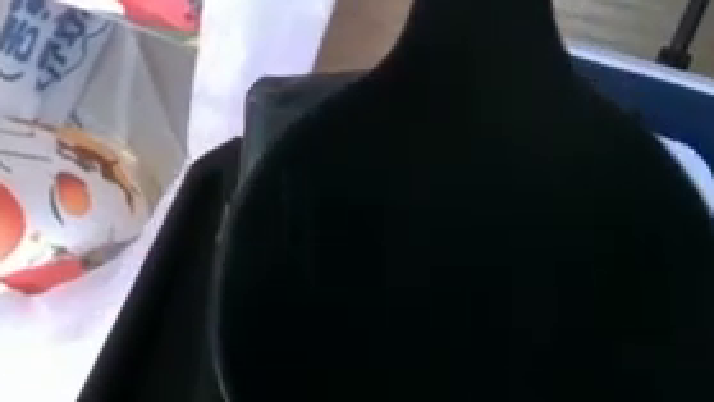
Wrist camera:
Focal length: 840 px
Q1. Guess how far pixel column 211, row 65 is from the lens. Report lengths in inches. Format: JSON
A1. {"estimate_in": 10.9}

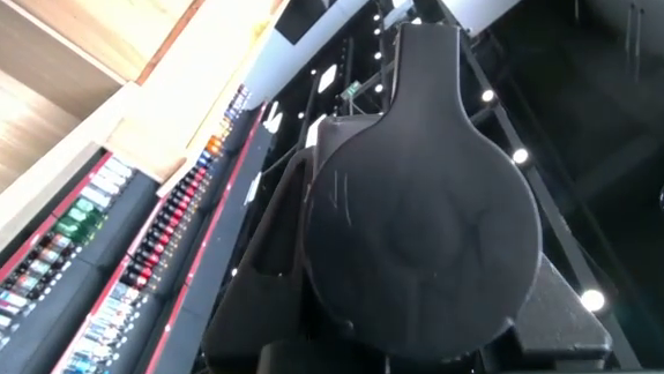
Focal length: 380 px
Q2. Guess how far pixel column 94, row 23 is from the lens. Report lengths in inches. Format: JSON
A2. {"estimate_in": 27.6}

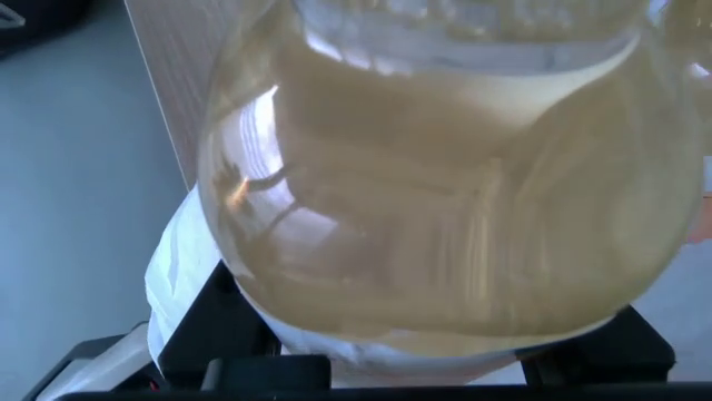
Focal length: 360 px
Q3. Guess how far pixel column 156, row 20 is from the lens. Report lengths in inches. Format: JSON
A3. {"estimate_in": 11.9}

